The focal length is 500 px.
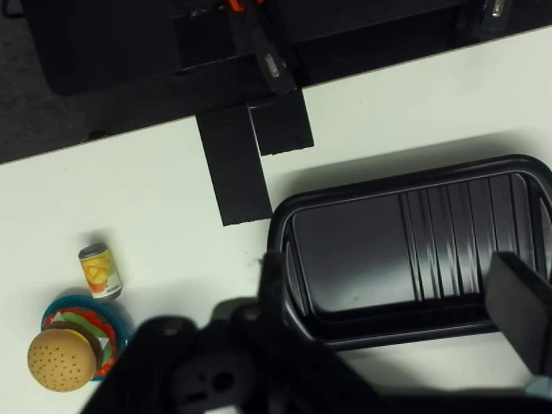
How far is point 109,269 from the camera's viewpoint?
504 mm

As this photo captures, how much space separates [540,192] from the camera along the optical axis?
41.0 centimetres

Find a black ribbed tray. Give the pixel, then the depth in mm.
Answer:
(358,252), 469 mm

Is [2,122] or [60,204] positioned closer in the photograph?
[60,204]

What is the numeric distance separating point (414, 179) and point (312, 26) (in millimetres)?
151

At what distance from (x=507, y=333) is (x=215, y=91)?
0.377m

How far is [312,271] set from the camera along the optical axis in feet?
1.582

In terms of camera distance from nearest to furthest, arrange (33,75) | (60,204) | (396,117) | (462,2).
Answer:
(462,2)
(396,117)
(60,204)
(33,75)

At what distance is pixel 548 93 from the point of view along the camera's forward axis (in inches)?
16.06

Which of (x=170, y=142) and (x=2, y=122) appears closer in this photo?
(x=170, y=142)

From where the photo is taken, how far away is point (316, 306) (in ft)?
1.606

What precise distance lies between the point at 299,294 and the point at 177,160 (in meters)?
0.173

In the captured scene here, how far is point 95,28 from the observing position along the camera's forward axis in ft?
1.476

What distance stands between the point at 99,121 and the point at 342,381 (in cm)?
136.4

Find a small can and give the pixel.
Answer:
[101,271]

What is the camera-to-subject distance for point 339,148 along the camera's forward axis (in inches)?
17.72

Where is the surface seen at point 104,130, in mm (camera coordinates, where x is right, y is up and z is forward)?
(-455, 203, 1347)

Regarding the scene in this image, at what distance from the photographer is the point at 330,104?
0.442 meters

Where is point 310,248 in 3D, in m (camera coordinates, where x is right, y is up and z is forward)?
(0.033, -0.040, 0.476)
